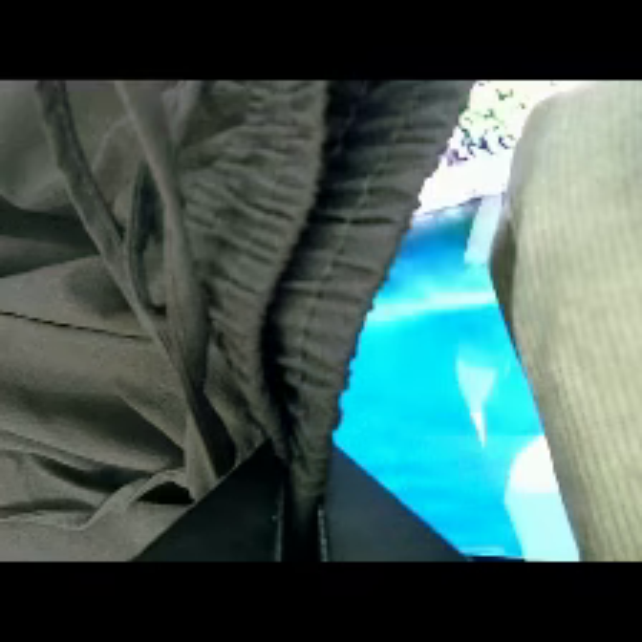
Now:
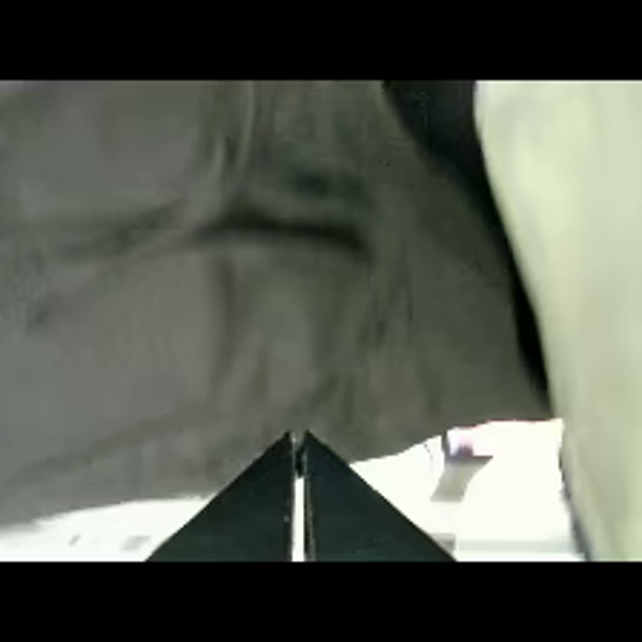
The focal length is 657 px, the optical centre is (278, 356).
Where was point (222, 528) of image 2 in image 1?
on the gripper
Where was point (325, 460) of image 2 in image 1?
on the gripper
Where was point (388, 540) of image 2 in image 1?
on the gripper
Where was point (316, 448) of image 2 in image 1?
on the gripper
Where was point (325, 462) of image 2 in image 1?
on the gripper
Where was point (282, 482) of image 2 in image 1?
on the gripper
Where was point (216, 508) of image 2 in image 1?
on the gripper
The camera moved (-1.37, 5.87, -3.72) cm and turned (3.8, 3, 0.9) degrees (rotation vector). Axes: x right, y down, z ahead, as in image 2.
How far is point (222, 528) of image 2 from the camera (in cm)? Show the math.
Match in image 1: it moves with the camera, so can't triangulate
Estimated depth ≈ 13.3 cm
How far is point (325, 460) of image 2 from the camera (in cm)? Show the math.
Match in image 1: it moves with the camera, so can't triangulate
Estimated depth ≈ 17.1 cm
